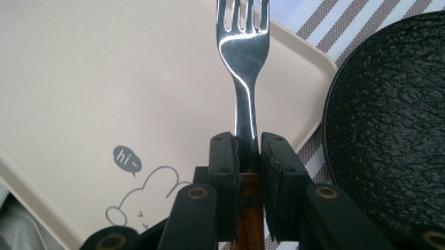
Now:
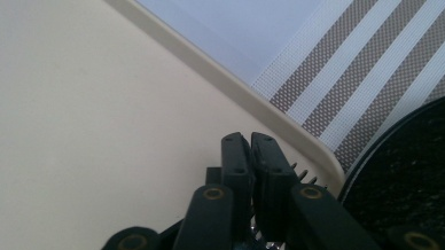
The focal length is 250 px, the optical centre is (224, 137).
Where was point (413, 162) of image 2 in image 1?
[380, 58]
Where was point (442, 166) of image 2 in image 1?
[398, 61]
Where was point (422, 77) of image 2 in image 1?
[392, 16]
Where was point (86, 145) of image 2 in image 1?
[187, 64]
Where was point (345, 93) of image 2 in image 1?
[342, 28]
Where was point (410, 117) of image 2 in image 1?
[378, 33]
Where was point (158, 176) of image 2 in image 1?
[231, 78]
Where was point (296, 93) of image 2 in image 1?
[311, 30]
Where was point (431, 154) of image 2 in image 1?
[391, 54]
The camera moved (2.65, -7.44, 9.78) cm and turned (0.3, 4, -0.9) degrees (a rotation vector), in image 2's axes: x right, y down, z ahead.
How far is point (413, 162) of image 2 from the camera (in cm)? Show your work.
Match in image 1: (380, 58)
Lens distortion: small
Without the rotation = (380, 58) rotated by (-0.3, -4, 0.9) degrees = (358, 65)
Parallax in y = 65 − 162 = -97 px
Pixels from centre = 65 − 137 = -72 px
Depth = (focal length × move down − pixels from centre × move ahead) ÷ parallax = (250 × (-7.44) − (-72) × 9.78) ÷ (-97) = (-1860 − (-704.16)) ÷ (-97) = -1155.84 ÷ (-97) = 11.9 cm
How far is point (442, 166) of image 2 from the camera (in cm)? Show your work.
Match in image 1: (398, 61)
Lens distortion: small
Without the rotation = (398, 61) rotated by (-0.3, -4, 0.9) degrees = (374, 68)
Parallax in y = 68 − 166 = -98 px
Pixels from centre = 68 − 137 = -69 px
Depth = (focal length × move down − pixels from centre × move ahead) ÷ parallax = (250 × (-7.44) − (-69) × 9.78) ÷ (-98) = (-1860 − (-674.82)) ÷ (-98) = -1185.18 ÷ (-98) = 12.1 cm
